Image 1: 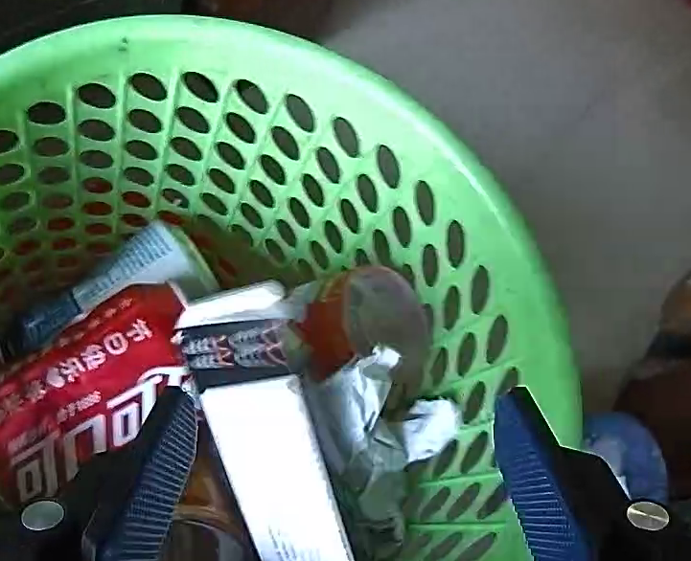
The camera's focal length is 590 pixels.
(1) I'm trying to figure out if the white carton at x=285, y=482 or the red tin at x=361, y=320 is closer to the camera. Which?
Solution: The white carton
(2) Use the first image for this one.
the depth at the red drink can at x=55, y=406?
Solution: 19.7 cm
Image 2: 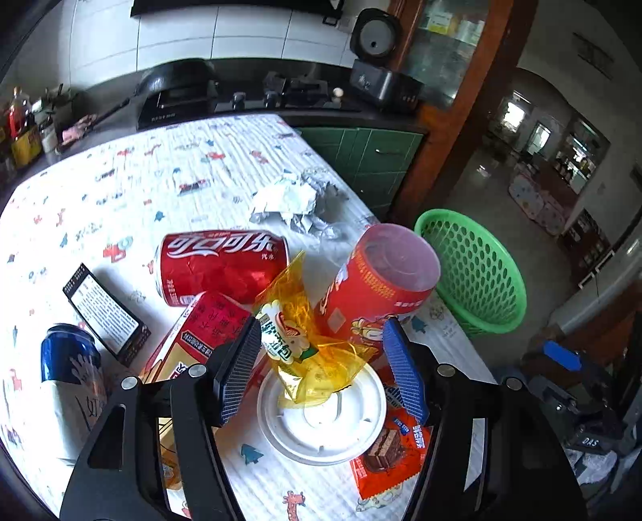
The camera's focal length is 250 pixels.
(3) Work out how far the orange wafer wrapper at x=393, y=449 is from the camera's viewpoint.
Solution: 15.0 cm
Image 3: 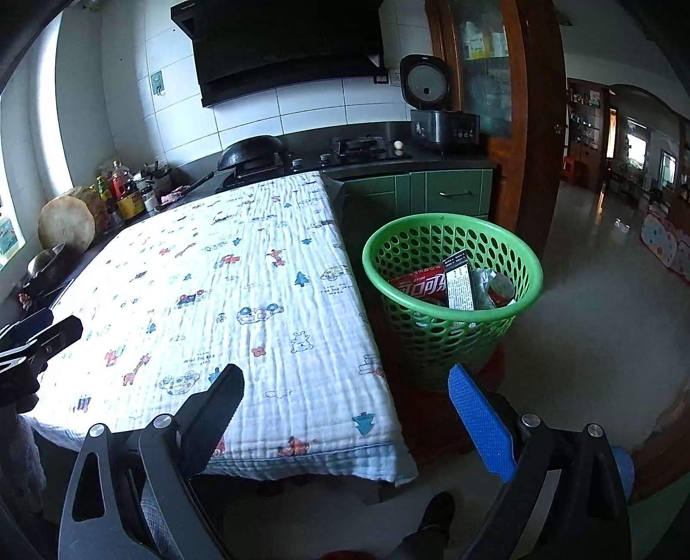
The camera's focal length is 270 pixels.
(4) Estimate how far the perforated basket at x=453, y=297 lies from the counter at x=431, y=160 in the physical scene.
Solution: 73.0 cm
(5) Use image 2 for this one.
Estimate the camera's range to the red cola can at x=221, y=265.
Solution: 17.8 cm
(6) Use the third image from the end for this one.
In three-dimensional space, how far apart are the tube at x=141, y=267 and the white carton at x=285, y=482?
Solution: 12.5 cm
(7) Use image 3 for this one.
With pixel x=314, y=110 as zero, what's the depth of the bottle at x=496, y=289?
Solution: -72.8 cm
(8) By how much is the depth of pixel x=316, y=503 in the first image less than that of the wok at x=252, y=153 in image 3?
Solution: 72.5 cm
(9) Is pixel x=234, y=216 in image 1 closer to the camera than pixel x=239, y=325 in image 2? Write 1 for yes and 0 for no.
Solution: 0
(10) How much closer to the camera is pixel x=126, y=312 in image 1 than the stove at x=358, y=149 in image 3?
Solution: 77.7 cm
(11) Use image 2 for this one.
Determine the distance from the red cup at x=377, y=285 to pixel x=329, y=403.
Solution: 10.8 cm
